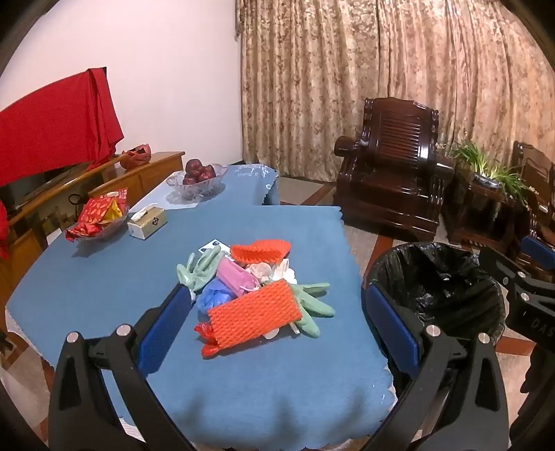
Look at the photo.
- i need the depth for the spot at (233, 301)
(Unit: centimeters) Roughly is fine. Leave out the unit.
= 30
- i need the depth for the spot at (329, 177)
(Unit: centimeters) Roughly is fine. Leave out the unit.
= 234
- i need the depth for the spot at (269, 252)
(Unit: centimeters) Roughly is fine. Leave out the unit.
= 38
- i need the depth for the spot at (267, 141)
(Unit: centimeters) Roughly is fine. Leave out the unit.
= 248
- i need the depth for the spot at (409, 137)
(Unit: centimeters) Roughly is fine. Leave out the unit.
= 149
- i need the depth for the spot at (171, 193)
(Unit: centimeters) Roughly is fine. Leave out the unit.
= 91
- Quick one: depth of the spot at (141, 68) (centimeters)? Roughly is fine. Leave out the unit.
= 115
